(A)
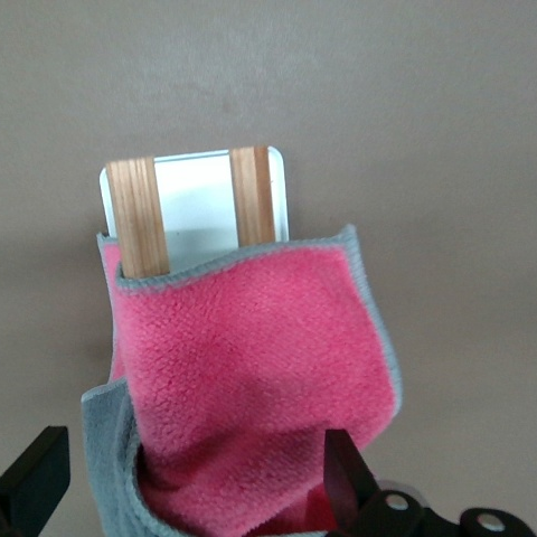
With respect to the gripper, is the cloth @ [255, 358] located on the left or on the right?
For alignment with the cloth @ [255, 358], the direction of travel is right.
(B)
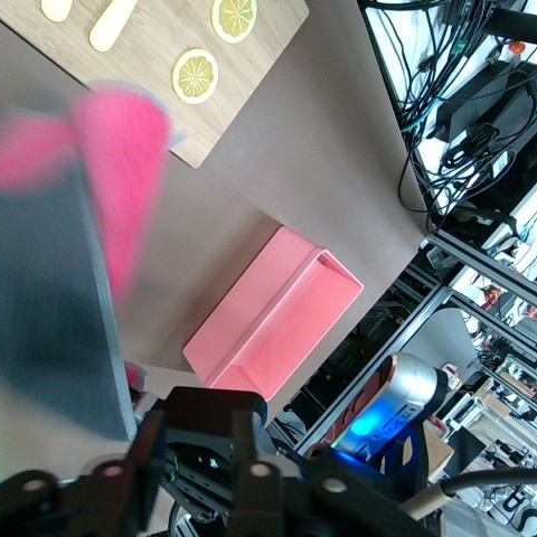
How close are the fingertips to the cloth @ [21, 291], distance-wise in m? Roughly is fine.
Measured at the fingertips, my distance to the cloth @ [21, 291] is 0.14 m.
